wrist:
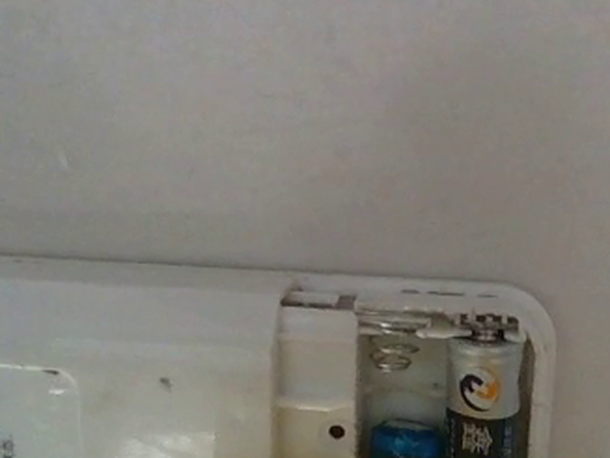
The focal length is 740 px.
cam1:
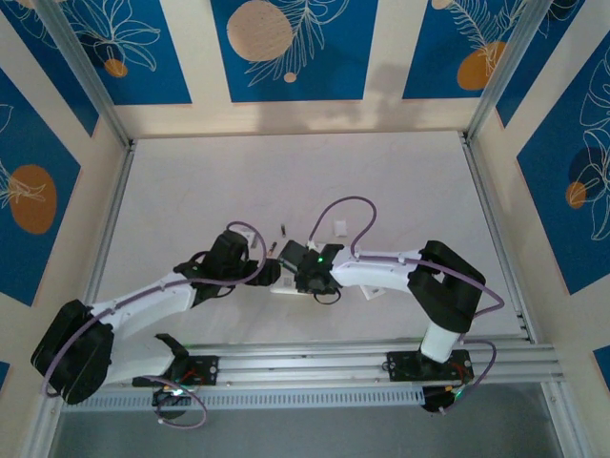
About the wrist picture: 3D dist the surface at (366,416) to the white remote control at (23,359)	5 centimeters
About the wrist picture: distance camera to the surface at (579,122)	9 centimeters
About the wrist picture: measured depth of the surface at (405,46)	10 centimeters
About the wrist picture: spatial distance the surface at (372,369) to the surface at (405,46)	4 centimeters
